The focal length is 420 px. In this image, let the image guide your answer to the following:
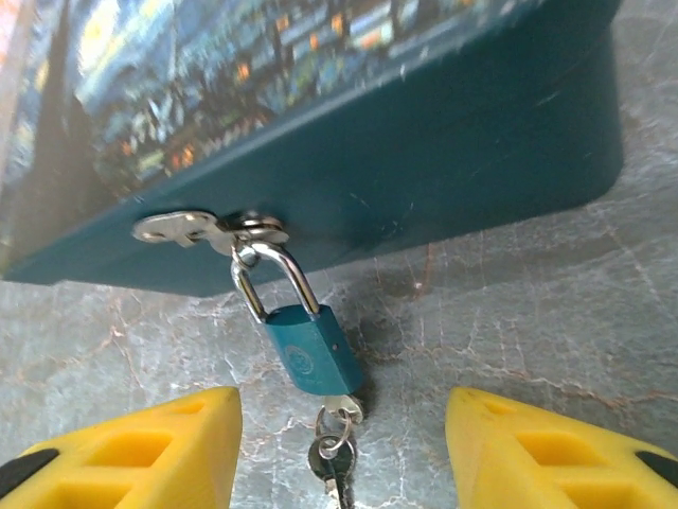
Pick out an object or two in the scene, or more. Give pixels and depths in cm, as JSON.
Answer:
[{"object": "metal hasp", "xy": [201, 227], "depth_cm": 9.1}, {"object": "teal padlock", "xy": [313, 349], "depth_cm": 10.9}, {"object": "small pale key", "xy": [346, 407], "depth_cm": 12.5}]

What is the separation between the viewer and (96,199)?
0.304 feet

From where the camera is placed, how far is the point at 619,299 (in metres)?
0.094

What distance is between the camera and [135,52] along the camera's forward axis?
0.096 meters

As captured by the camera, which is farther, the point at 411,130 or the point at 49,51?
the point at 49,51

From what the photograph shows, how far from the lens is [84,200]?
97 mm

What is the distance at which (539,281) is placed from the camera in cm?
10.5

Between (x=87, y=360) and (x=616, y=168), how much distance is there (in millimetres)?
263

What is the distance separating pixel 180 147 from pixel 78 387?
0.220 m

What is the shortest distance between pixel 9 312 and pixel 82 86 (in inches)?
11.87

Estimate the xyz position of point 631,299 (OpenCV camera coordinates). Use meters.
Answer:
(0.065, 0.011, 0.093)

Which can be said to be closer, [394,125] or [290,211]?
[394,125]

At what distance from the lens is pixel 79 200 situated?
98mm

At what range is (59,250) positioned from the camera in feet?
0.341

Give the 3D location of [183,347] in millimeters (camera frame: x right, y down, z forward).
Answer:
(-71, 43, 184)

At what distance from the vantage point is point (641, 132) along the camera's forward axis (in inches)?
3.87

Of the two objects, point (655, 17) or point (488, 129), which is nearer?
point (488, 129)

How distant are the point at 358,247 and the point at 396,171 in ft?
0.159
